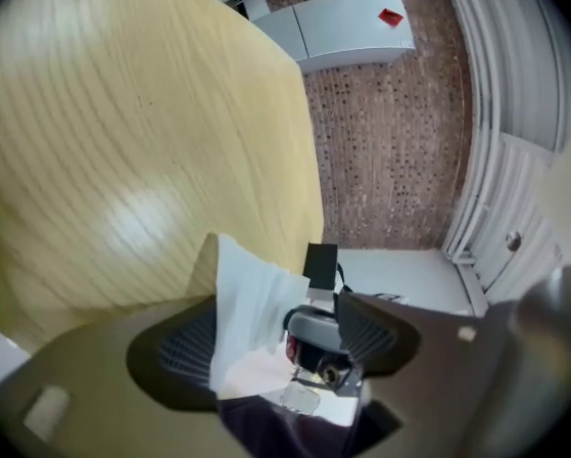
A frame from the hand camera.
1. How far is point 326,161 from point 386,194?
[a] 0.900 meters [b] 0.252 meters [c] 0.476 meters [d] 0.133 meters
a
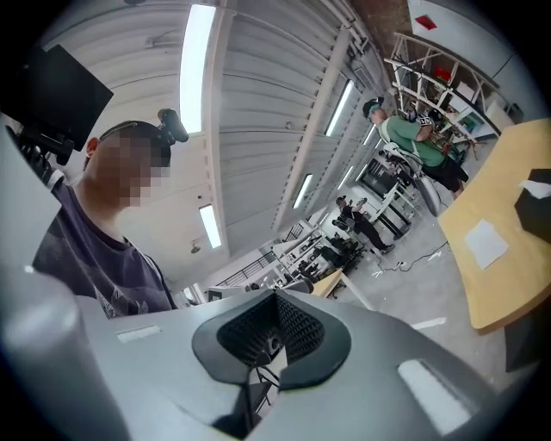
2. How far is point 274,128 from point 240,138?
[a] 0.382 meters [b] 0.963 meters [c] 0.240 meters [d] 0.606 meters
d
